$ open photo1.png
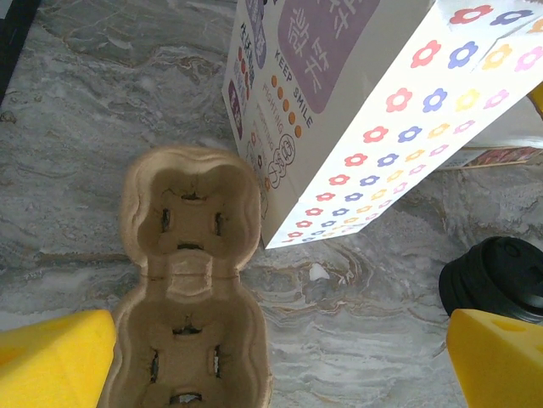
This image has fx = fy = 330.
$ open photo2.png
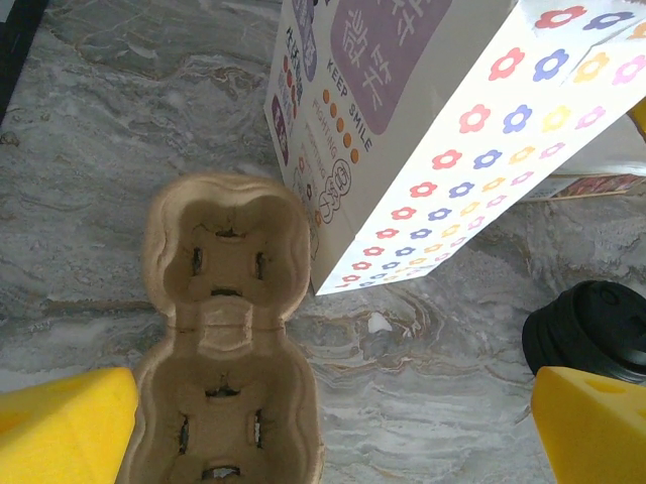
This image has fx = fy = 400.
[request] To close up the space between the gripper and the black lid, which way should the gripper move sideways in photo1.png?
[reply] right
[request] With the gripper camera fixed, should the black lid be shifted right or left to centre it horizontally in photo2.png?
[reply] left
